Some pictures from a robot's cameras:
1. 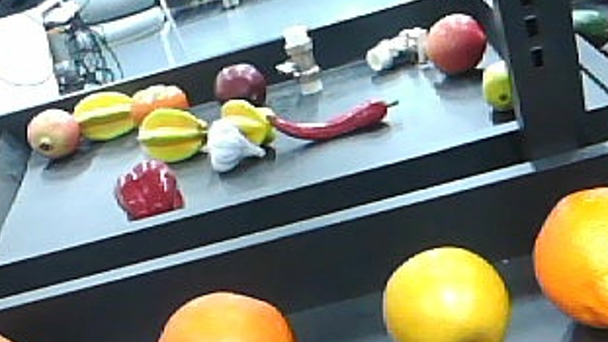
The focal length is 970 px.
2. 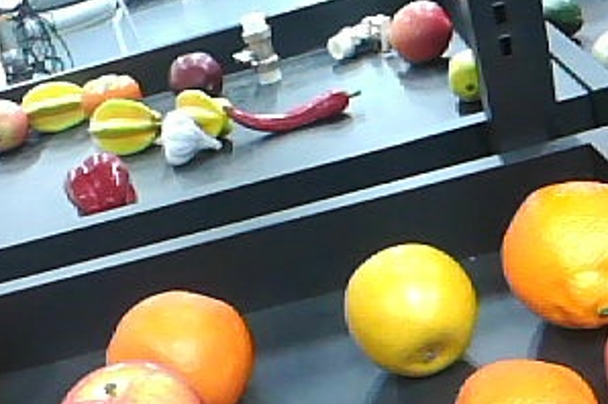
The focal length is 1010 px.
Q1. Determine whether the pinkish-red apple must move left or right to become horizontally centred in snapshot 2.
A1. Left.

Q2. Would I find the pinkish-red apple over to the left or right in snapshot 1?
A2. Right.

